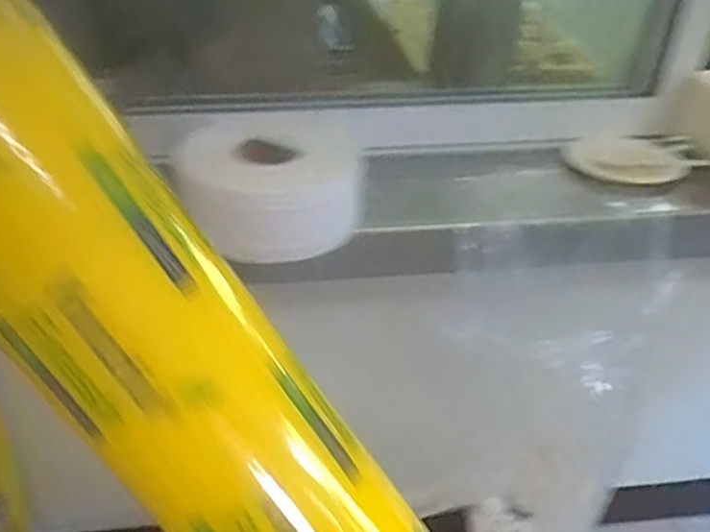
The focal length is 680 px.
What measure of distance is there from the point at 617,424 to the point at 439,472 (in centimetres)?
27.0

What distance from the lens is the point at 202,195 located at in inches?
27.66

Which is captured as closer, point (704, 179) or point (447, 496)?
point (704, 179)

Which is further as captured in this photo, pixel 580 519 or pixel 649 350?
pixel 580 519

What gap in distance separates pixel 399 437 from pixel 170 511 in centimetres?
79.8

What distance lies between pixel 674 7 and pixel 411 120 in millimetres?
400

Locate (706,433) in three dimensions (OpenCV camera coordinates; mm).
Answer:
(743, 355, 1488)

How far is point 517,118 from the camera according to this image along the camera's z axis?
103.0 cm

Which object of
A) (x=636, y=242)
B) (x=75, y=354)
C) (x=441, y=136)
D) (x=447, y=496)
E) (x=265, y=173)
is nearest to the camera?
(x=75, y=354)

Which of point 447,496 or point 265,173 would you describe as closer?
point 265,173

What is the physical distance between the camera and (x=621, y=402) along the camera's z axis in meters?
0.973

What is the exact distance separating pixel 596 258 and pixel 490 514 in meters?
0.428

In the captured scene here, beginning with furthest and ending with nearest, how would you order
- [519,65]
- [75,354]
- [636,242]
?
[519,65]
[636,242]
[75,354]

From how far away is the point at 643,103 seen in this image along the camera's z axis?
102.7 centimetres

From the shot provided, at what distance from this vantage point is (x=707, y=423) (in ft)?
4.827

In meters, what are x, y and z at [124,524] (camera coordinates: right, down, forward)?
(-0.464, 0.522, 1.333)

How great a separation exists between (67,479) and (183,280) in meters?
1.102

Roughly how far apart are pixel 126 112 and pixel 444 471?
0.705 meters

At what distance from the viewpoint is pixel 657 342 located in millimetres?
923

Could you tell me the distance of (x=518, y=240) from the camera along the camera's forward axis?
859 millimetres

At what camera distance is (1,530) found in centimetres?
101.1

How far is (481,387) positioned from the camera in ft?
3.178

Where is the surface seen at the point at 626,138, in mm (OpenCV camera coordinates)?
(399, -188, 1025)
